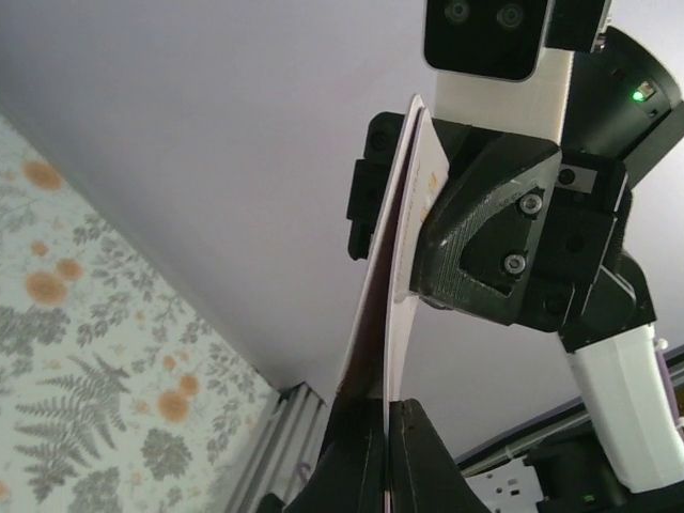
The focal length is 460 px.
**Can you tell how far the point at 44,124 is from the camera?**
Roughly 678 mm

**Does the point at 273,432 lie farther from the camera than the point at 498,33? True or false?**
True

**Determine the additional camera distance of the point at 283,192 over the point at 414,447.**
Roughly 606 mm

